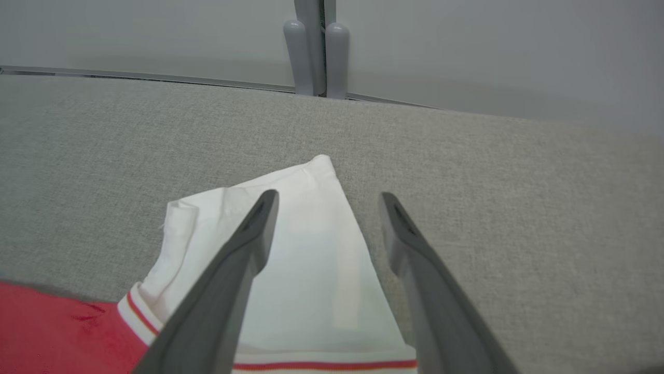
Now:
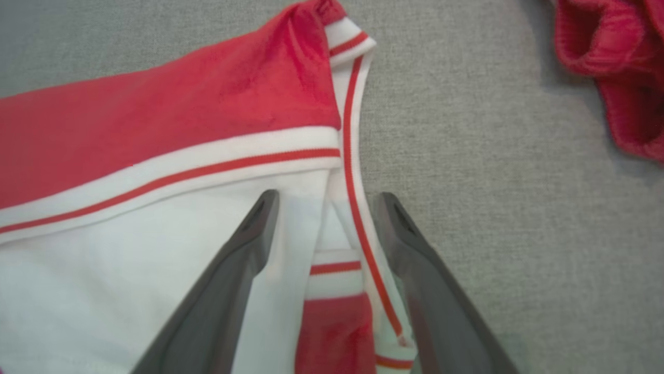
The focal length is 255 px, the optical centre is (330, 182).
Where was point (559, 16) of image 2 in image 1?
out of view
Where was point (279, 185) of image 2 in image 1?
moved
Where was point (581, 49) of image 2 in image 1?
out of view
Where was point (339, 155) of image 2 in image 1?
moved
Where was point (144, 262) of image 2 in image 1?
out of view
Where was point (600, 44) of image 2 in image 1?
out of view
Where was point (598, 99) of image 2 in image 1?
out of view
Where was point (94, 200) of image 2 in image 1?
out of view
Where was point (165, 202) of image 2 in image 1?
out of view
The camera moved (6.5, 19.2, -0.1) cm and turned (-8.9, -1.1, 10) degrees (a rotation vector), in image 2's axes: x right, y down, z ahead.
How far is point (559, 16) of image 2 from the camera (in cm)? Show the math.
In image 1: out of view, so can't triangulate
Estimated depth: about 11.1 cm
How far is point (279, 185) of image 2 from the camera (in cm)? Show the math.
In image 1: it moved, so can't triangulate
Estimated depth: about 11.0 cm
